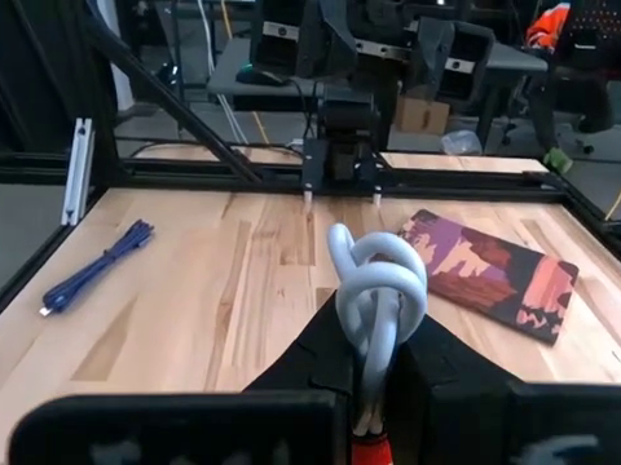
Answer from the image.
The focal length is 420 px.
1. I need to know: is the spot at pixel (x=10, y=20) over 130 centimeters from the camera? True or false?
true
2. quick q: the spot at pixel (x=83, y=222) farther from cam than the spot at pixel (x=175, y=172)? True or false?
false
3. Given the spot at pixel (x=261, y=146) and the spot at pixel (x=254, y=173), return the one closer to the camera.
The spot at pixel (x=254, y=173) is closer to the camera.
